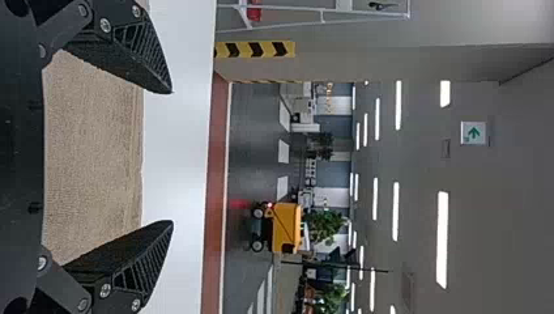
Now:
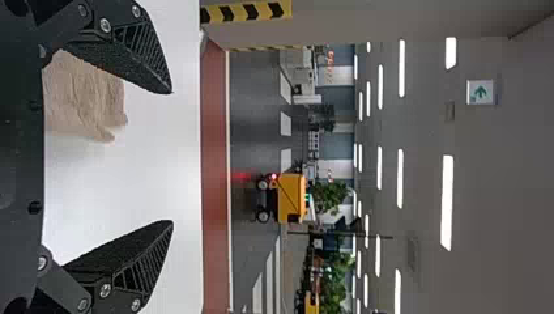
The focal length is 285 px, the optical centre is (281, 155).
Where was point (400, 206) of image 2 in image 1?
[395, 239]
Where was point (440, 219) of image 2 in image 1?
[436, 255]
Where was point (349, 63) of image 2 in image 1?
[347, 93]
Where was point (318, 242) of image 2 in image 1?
[311, 272]
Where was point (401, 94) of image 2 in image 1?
[398, 128]
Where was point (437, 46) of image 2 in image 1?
[431, 87]
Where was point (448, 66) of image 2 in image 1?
[443, 104]
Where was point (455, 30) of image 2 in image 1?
[449, 74]
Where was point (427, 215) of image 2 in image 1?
[423, 250]
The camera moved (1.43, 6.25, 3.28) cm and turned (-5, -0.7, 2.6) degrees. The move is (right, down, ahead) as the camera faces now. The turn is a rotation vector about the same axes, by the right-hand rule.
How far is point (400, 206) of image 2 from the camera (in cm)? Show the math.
In image 1: (395, 239)
Lens distortion: small
With the camera's turn undone = (395, 239) rotated by (5, 0.7, -2.6) degrees = (400, 208)
Shift in y = 208 - 206 = 2 px, too small to triangulate
Depth by eye: about 619.1 cm
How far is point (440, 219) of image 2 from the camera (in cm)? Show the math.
In image 1: (436, 255)
Lens distortion: small
With the camera's turn undone = (436, 255) rotated by (5, 0.7, -2.6) degrees = (440, 221)
Shift in y = 221 - 219 = 2 px, too small to triangulate
Depth by eye: about 403.8 cm
